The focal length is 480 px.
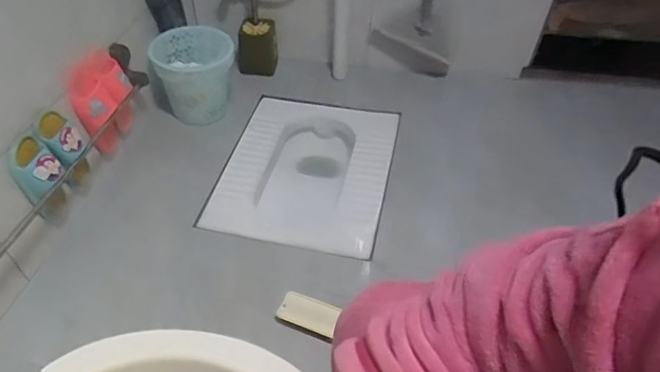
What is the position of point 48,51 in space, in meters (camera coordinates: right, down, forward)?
(-0.712, -0.339, 1.175)

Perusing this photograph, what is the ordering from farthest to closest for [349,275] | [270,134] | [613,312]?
[270,134] > [349,275] > [613,312]

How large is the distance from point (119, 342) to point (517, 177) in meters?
1.329

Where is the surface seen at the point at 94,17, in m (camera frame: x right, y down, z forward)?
(-0.600, -0.424, 1.198)

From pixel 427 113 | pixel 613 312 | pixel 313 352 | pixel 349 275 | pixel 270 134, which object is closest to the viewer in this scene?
pixel 613 312

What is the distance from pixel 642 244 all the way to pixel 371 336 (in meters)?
0.184

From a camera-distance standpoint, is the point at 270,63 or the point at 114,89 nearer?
the point at 114,89

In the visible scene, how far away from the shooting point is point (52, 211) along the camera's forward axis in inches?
39.83

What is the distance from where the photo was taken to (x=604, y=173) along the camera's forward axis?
1.560 metres

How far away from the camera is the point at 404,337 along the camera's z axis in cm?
33.7

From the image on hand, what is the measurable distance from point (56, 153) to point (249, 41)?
777 mm

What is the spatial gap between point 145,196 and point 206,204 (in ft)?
0.637

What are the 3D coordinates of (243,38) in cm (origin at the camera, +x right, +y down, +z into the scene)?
(-28.3, -46.6, 155.3)

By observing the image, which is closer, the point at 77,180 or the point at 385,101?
the point at 77,180

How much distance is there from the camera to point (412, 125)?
159.5 cm

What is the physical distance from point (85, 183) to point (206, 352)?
68.6 centimetres

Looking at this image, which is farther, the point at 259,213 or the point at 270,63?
the point at 270,63

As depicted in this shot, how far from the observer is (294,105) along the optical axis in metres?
1.472

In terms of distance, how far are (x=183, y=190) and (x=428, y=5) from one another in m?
0.931

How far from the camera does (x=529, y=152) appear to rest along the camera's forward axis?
1.580 meters

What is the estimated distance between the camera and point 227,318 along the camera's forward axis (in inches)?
37.16

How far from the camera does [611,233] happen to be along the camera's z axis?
0.870 ft

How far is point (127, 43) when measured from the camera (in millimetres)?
1279
